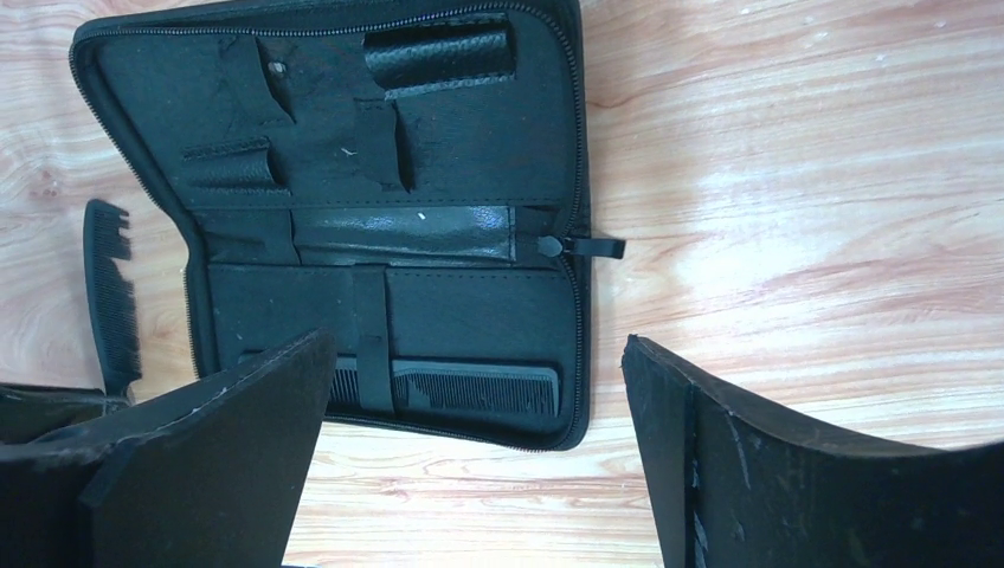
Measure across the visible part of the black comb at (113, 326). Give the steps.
Real size ≈ 12.8 cm
Endpoints: (102, 201), (120, 395)
Size in the image = √((120 − 102)² + (395 − 201)²) = 195 px
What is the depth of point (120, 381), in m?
0.331
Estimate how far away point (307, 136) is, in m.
0.224
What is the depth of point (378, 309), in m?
0.256
